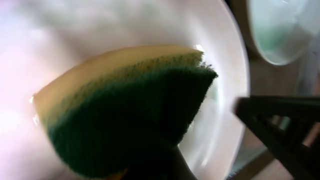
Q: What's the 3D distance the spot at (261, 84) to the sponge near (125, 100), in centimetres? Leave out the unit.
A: 16.7
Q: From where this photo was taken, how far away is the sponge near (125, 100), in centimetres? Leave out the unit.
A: 7.8
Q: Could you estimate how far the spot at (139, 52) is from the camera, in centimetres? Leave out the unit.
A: 8.5
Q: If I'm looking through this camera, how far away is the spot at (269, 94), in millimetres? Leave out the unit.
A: 196
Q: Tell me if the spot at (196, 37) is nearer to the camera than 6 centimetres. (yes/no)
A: No.
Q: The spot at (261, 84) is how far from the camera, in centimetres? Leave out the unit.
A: 18.1
